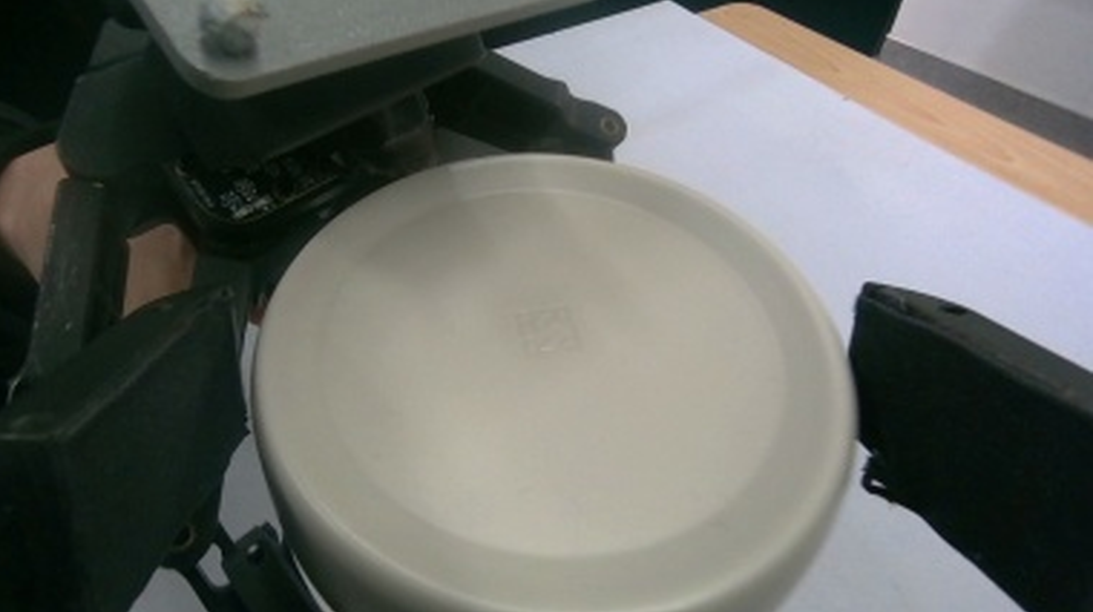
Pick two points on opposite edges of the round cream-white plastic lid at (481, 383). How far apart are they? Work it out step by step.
Real size ≈ 7.1 cm
Edge pixels: (254, 383), (849, 383)
Size in pixels = 849 − 254 = 595 px
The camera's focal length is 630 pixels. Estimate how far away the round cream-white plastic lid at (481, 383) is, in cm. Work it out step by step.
Depth = focal length × real size / size in pixels = 630 × 7.1 / 595 = 7.5 cm
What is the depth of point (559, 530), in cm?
6.4
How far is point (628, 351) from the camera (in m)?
0.080
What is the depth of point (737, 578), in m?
0.060
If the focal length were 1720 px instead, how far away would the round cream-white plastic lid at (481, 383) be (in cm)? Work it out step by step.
Depth = focal length × real size / size in pixels = 1720 × 7.1 / 595 = 20.5 cm
